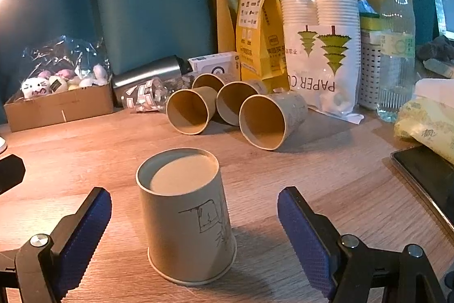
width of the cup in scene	5.4 cm.
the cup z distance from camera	13.7 cm.
